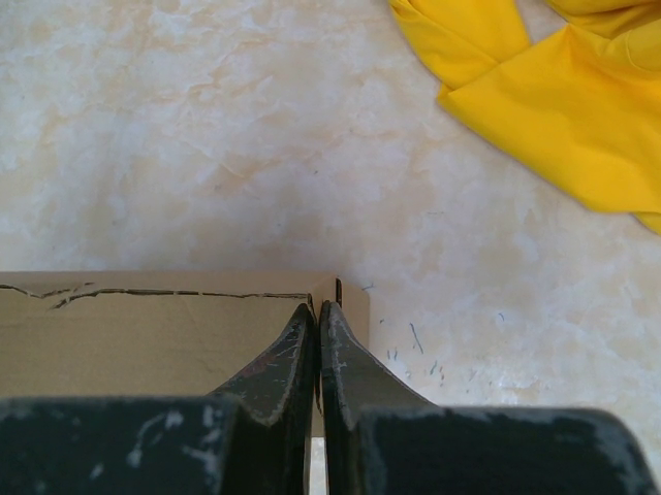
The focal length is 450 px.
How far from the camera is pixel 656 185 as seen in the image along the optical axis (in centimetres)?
30.6

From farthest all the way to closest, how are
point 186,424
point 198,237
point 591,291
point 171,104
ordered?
point 171,104 → point 198,237 → point 591,291 → point 186,424

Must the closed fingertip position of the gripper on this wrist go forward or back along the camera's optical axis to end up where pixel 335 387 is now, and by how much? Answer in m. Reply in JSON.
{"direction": "back", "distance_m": 0.068}

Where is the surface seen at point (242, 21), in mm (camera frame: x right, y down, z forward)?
(-82, -211, 415)

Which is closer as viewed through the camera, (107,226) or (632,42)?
(632,42)

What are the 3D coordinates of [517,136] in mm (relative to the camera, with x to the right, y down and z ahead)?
(140, -83, 332)

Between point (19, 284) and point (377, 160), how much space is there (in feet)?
0.88

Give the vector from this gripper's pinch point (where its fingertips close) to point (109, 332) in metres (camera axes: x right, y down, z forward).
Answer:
(-0.086, 0.013, 0.031)

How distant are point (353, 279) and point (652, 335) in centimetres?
22.2

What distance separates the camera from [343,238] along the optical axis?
367 mm

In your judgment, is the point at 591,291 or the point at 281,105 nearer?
the point at 591,291

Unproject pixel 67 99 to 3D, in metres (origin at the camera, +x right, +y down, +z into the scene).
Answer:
(-0.255, -0.144, 0.430)

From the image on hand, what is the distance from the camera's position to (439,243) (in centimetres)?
35.4

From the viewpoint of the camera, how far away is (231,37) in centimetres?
41.4

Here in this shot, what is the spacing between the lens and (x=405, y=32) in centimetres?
37.2

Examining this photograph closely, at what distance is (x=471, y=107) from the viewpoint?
13.31 inches

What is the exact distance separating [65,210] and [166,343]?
0.30 m

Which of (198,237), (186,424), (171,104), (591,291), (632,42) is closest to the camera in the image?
(186,424)

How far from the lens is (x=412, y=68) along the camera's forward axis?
0.38 metres

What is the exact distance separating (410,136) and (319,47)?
0.12m

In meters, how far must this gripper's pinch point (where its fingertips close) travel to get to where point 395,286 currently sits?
0.21

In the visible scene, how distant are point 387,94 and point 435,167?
0.08m

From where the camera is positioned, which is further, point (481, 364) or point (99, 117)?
point (99, 117)

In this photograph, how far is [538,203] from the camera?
348mm

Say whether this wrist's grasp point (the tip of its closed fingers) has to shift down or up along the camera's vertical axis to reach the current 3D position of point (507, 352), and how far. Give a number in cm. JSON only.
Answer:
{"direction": "down", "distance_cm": 5.7}

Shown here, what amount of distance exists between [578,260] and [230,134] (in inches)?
11.98

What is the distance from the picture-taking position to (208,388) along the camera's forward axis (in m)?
0.18
